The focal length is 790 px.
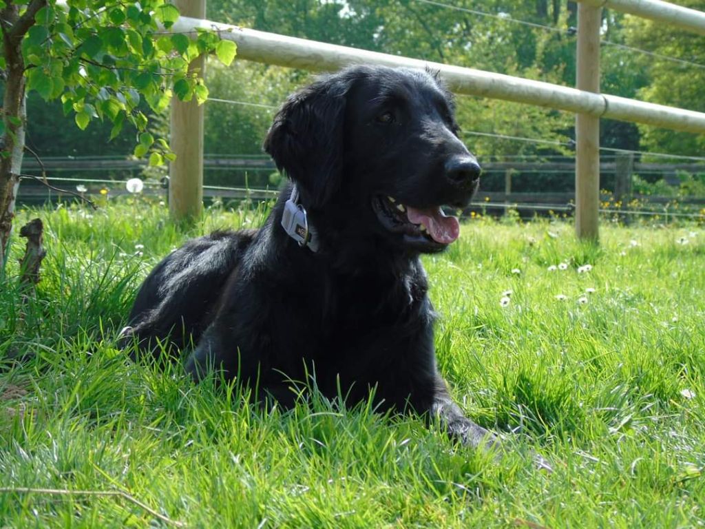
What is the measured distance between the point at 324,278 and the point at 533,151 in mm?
26799

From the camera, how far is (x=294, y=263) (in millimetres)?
2691

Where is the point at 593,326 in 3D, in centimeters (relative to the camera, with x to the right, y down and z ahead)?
(100, 26, 329)

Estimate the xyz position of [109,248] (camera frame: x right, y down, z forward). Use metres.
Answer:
(-1.27, -0.08, 4.12)

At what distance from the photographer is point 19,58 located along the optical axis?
115 inches

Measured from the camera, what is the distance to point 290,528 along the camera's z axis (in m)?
1.52

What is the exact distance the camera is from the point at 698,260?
18.4 ft

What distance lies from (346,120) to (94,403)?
4.26 ft

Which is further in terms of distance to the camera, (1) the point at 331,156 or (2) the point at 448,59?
(2) the point at 448,59

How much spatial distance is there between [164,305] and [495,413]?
1582 mm

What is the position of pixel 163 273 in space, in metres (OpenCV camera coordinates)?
(-0.86, 0.04, 3.59)

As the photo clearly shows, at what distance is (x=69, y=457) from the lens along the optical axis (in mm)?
1719

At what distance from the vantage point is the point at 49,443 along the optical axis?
1841 millimetres

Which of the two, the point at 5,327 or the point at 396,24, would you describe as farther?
the point at 396,24

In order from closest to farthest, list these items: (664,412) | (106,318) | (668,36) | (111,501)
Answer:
(111,501), (664,412), (106,318), (668,36)

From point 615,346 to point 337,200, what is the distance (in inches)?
46.0

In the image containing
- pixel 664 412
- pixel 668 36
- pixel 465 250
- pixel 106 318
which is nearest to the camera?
pixel 664 412

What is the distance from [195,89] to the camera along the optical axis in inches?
114

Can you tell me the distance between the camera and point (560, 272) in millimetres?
4844

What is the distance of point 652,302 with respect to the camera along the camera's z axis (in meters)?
3.94

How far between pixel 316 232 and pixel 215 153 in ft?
58.8

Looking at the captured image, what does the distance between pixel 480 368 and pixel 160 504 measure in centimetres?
141

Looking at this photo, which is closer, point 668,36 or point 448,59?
point 668,36
